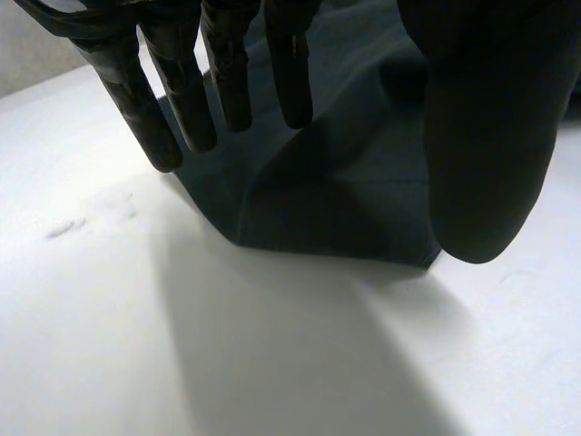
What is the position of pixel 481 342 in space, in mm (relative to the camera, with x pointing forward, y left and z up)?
(117, -63, -40)

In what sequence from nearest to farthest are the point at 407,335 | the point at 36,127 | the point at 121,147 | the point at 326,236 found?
the point at 407,335 → the point at 326,236 → the point at 121,147 → the point at 36,127

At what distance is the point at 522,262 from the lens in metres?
0.13

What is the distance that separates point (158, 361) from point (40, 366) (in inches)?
2.26

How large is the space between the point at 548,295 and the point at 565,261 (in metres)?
0.02

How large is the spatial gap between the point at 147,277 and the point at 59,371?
5.2 centimetres

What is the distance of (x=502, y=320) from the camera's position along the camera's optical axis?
0.12 meters

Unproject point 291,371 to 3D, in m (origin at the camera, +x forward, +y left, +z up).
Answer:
(0.124, 0.000, -0.053)

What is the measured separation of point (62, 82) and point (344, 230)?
64.5cm

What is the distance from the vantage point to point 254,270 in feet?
0.54

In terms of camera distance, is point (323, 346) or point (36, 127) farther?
point (36, 127)

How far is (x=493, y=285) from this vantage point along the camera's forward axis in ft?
0.43

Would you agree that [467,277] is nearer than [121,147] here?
Yes

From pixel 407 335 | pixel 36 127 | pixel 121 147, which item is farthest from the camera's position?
pixel 36 127

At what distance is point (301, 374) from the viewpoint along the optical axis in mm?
123

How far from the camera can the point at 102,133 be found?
0.35 metres

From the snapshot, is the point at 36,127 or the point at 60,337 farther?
the point at 36,127

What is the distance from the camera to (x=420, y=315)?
5.05 inches

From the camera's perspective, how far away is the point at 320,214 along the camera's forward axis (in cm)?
17.5

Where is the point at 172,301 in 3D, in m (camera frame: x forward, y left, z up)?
(0.161, 0.054, -0.036)

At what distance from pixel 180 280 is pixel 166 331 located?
2.7 cm

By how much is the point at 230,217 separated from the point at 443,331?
117mm

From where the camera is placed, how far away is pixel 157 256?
7.32 inches
